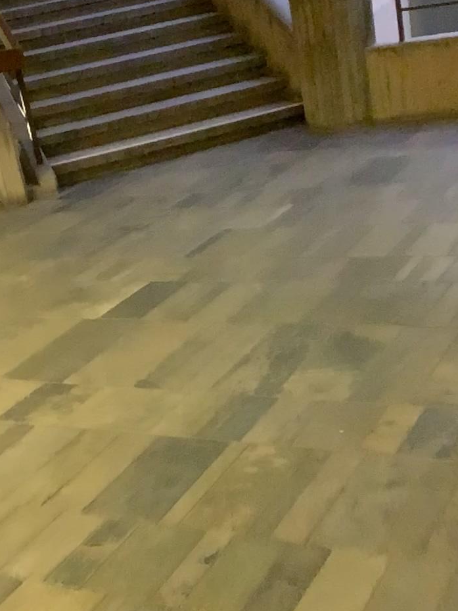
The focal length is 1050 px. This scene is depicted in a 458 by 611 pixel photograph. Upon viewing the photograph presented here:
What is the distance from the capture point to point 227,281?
457 centimetres

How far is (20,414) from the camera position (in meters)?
3.58

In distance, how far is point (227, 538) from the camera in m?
2.65

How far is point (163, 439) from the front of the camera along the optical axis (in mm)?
3234

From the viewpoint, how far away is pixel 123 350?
13.1 feet

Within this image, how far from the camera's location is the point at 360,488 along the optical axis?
276cm

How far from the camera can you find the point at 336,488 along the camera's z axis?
278 centimetres

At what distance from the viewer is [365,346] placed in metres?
3.66
